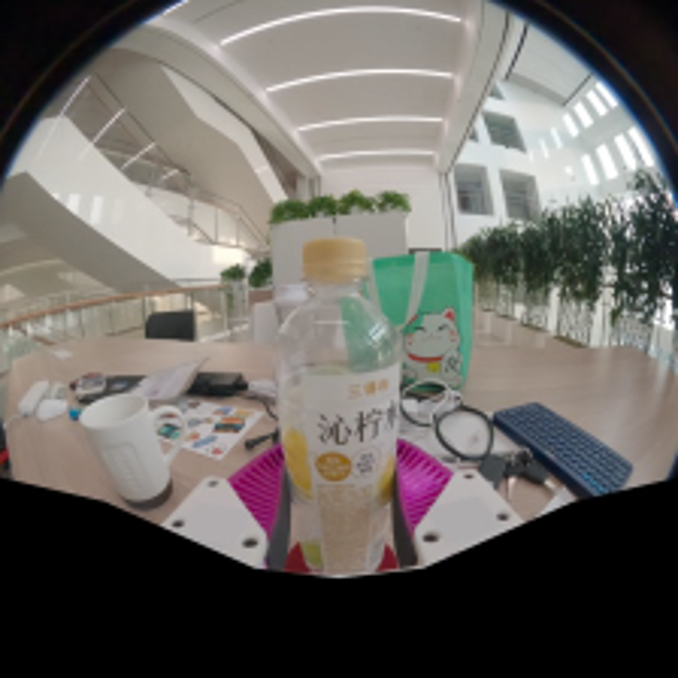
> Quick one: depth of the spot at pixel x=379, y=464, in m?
0.103 m or so.
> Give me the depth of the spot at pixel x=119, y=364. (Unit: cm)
69.9 cm from the camera.
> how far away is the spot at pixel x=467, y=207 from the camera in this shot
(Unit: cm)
About 592.1 cm.
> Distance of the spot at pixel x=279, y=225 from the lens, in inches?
Estimated at 116.2 in.
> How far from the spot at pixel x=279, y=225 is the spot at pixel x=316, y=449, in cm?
~325.7 cm
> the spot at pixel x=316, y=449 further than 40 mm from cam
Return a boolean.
True
